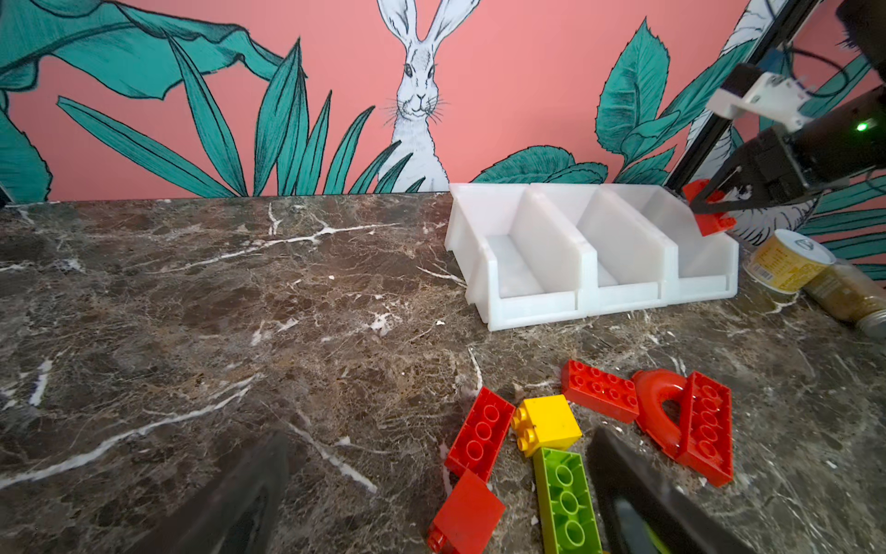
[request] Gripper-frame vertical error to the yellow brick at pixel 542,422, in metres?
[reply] For the arm to point straight at the yellow brick at pixel 542,422, its up/down shift in the end effector's frame is 0.129 m down.
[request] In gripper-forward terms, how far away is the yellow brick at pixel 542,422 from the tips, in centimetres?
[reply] 10.9 cm or so.
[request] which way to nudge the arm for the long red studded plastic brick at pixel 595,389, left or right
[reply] Right, that's it.
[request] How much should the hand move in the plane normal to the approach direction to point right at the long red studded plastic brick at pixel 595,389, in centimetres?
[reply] The gripper should go 15.3 cm to the right and 14.2 cm down.
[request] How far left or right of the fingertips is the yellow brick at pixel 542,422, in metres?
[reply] Just about 0.087 m to the right.
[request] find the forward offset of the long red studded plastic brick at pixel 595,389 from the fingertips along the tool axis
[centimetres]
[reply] 15.2 cm ahead.
